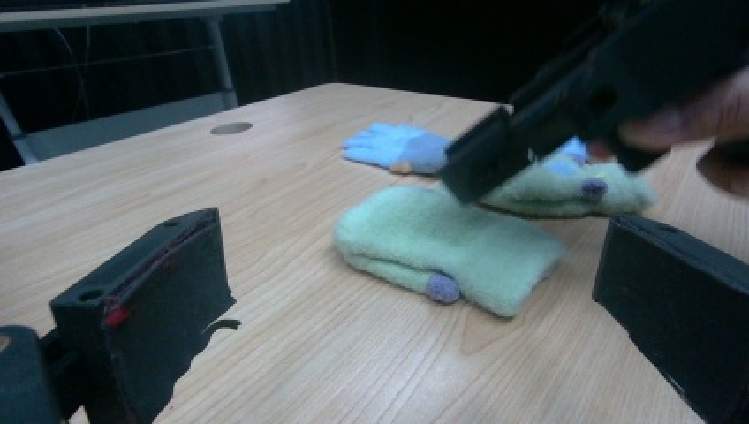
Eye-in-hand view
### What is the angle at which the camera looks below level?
approximately 30°

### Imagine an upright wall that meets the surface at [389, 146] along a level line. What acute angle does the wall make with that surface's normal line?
approximately 9°

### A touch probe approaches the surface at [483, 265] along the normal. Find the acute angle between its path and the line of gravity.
approximately 11°

